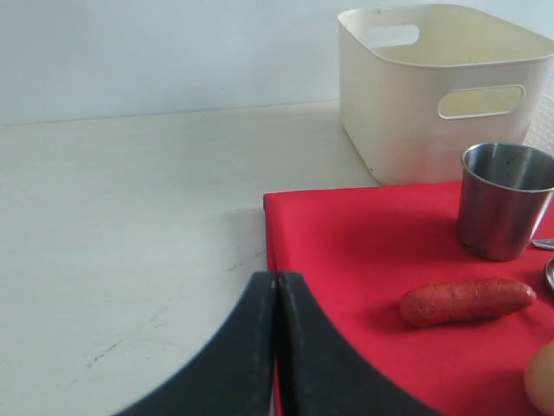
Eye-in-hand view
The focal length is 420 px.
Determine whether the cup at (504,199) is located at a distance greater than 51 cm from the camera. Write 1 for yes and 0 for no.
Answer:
0
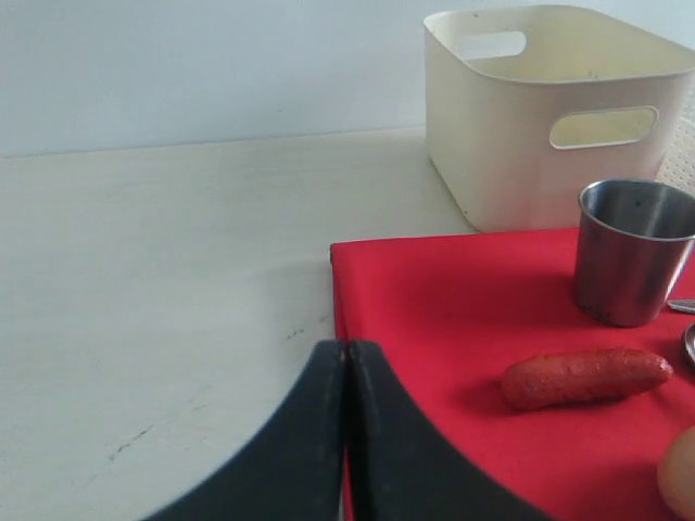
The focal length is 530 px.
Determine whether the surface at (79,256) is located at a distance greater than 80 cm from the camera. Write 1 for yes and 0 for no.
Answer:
0
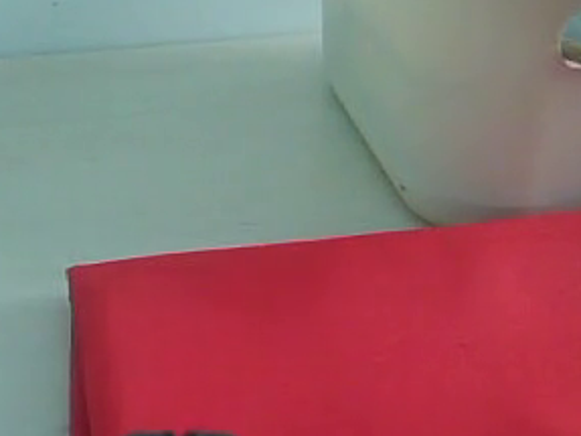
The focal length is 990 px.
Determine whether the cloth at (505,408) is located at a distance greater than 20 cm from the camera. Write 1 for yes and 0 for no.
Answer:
1
